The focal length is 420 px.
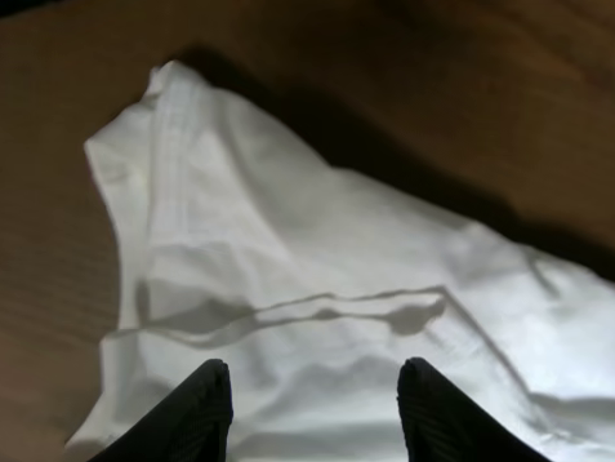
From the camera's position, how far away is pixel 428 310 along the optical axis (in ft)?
0.57

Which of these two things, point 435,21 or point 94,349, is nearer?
point 435,21

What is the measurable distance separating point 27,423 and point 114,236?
0.11 meters

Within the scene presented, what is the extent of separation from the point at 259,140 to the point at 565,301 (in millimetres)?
143

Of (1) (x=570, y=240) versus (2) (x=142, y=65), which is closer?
(2) (x=142, y=65)

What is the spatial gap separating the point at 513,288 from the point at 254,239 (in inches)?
4.30

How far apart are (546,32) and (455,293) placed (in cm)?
11.7

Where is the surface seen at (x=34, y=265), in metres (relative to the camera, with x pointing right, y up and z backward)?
(-0.123, -0.015, -0.189)

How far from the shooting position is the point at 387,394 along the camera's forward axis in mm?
188

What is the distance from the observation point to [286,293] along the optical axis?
0.600 ft

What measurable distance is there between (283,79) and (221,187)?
5.3 centimetres

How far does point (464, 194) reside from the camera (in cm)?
18.9

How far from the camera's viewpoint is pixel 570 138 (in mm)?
185

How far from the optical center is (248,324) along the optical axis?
18.6 centimetres

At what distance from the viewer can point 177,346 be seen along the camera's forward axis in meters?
0.18

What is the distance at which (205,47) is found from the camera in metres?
0.17

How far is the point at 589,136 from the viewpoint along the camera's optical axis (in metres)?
0.18

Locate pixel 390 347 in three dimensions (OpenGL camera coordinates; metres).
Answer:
(0.036, -0.051, -0.183)

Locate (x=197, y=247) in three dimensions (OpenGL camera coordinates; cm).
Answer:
(-4.6, -0.7, -17.7)

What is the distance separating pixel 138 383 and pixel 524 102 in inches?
8.32
